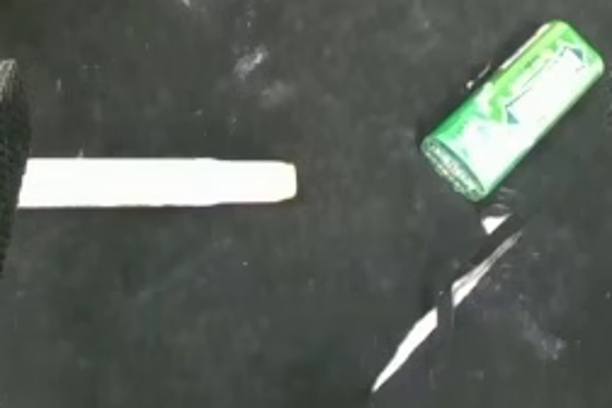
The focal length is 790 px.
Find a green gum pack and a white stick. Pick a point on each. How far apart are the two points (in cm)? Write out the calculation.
Green gum pack: at (520, 103), depth ~ 30.7 cm
White stick: at (66, 183), depth ~ 26.9 cm
Gap in the image plane ~ 17.1 cm
Depth gap = 30.7 - 26.9 = 3.8 cm
Distance = sqrt(gap in the image plane**2 + depth gap**2) = sqrt(17.1**2 + 3.8**2) = 17.5 cm
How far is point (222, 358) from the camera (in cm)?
26.9
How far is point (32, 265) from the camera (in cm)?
26.7
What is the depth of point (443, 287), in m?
0.293
